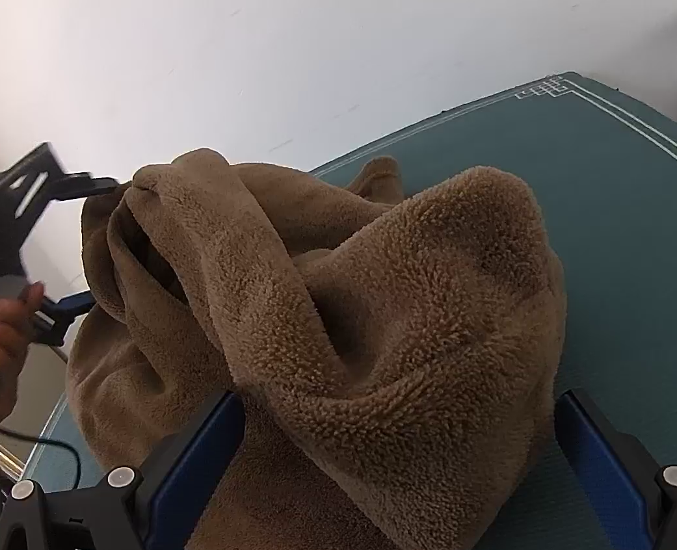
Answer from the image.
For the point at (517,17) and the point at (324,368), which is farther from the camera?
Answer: The point at (517,17)
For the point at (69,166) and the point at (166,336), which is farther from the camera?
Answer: The point at (69,166)
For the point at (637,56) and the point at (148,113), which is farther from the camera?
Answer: The point at (148,113)
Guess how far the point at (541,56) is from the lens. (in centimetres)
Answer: 46.4 centimeters
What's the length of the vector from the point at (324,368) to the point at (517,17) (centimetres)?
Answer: 56.3 centimeters
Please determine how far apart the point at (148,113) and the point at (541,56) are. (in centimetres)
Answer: 63.5 centimeters
